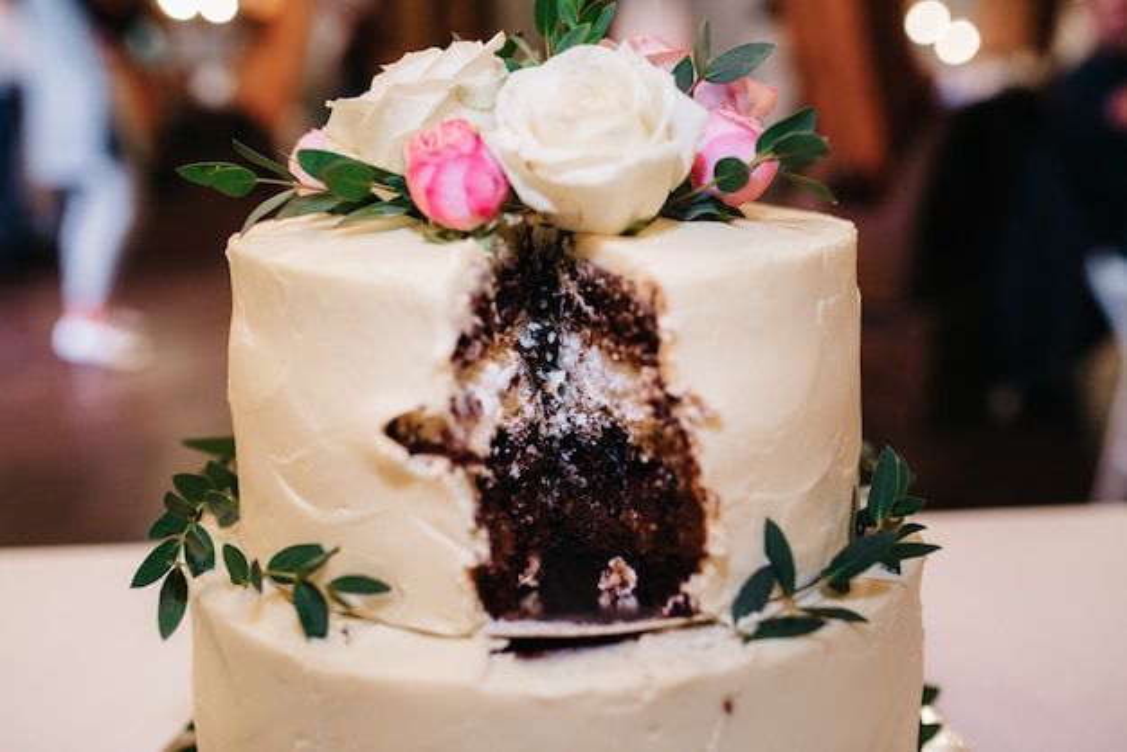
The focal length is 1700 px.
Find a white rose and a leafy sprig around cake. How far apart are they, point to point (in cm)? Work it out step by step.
White rose: at (595, 137), depth ≈ 44.0 cm
Leafy sprig around cake: at (242, 571), depth ≈ 48.2 cm
Difference across the image ≈ 15.3 cm
Depth difference = 48.2 - 44.0 = 4.2 cm
Distance = sqrt(difference across the image^2 + depth difference^2) = sqrt(15.3^2 + 4.2^2) = 15.9 cm
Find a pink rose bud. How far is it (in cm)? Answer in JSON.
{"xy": [454, 177], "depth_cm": 45.3}
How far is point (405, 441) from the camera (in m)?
0.448
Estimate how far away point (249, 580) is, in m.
0.480
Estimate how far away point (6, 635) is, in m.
0.673
